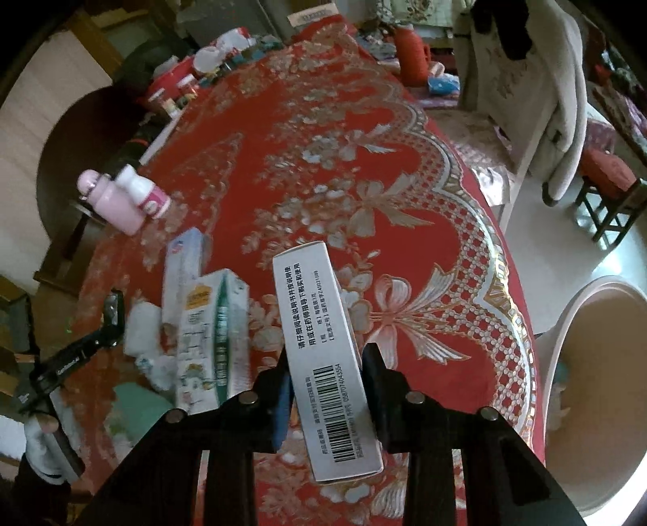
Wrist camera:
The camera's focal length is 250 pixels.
Prompt: If I drew a straight line from the surface at [332, 239] to the surface at [442, 388], how long would it be? I need it in cm. Answer in JSON.
Response: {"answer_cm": 14.0}

Prompt: How far is the surface at [332, 239] from where the picture was taken? I need it in cm. Answer in JSON.
Response: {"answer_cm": 20.3}

Prompt: How far into the scene is the surface at [276, 336], counting from the camera? I need it in cm. Answer in JSON.
Response: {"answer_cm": 18.3}

Prompt: In terms of depth, which comes first from the camera: the surface at [153, 147] or the surface at [267, 100]? Answer in JSON.
Response: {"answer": "surface at [267, 100]"}

